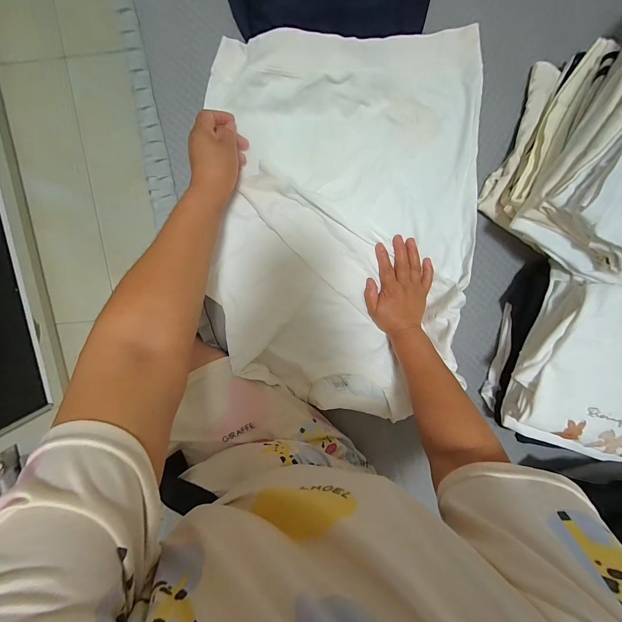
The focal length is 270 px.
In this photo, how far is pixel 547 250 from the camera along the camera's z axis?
0.377m

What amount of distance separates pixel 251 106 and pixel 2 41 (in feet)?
3.429

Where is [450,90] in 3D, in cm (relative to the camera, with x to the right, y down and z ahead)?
(20.1, -31.8, 38.9)

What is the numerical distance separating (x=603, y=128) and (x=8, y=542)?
0.621 meters

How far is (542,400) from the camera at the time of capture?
0.387 metres

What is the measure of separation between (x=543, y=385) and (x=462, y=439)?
0.553 ft

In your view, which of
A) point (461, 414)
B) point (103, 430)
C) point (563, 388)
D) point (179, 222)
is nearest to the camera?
point (103, 430)

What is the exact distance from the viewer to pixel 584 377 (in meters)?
0.368

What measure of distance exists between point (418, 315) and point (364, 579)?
0.362 metres

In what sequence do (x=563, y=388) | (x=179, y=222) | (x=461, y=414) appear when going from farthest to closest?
(x=563, y=388)
(x=461, y=414)
(x=179, y=222)

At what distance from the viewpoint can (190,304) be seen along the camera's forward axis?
29.3 cm

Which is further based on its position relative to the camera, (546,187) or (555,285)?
(555,285)

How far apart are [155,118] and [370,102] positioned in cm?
32.1

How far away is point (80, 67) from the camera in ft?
2.691

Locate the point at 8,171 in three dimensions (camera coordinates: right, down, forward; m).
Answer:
(-0.913, -0.421, 0.815)

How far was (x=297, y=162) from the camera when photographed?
0.416 metres

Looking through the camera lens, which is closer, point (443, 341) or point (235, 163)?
point (235, 163)

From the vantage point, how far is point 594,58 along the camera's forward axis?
0.363 m

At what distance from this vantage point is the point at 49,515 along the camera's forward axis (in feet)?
0.496

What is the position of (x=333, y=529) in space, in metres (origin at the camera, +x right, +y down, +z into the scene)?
(0.019, 0.183, 0.226)

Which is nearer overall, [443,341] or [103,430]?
[103,430]

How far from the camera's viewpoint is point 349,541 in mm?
214

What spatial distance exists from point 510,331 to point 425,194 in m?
0.262
